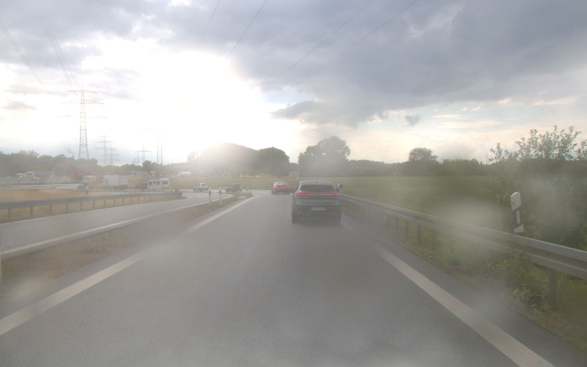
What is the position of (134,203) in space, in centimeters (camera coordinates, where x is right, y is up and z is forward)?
(-1236, -150, 4034)

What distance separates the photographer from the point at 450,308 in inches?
247

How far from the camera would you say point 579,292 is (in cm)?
724

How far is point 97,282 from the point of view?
7.61m

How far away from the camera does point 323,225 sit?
17285 millimetres

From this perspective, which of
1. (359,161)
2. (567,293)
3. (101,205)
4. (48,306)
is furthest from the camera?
(359,161)

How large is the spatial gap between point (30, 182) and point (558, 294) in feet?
24.4

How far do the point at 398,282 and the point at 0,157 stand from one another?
5.81m

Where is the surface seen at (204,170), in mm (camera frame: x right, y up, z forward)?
(-5520, 782, 32223)

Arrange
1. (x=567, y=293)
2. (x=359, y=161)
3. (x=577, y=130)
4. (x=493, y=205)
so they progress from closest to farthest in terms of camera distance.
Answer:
(x=567, y=293), (x=493, y=205), (x=577, y=130), (x=359, y=161)

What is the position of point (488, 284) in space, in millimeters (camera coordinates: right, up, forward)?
(2852, -1415, 7501)

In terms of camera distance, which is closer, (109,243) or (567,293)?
(567,293)

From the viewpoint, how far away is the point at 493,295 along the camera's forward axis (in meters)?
7.02

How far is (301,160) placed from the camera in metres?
17.4

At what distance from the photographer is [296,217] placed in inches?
682

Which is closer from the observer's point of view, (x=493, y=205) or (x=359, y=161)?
(x=493, y=205)

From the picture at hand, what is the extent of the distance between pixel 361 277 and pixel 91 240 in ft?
26.8

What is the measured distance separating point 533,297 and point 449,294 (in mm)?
1092

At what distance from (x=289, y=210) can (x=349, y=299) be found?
423 inches

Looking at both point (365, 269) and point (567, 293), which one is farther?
point (365, 269)

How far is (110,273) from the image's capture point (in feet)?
27.3

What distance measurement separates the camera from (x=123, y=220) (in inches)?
755

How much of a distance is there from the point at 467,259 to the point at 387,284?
1740mm
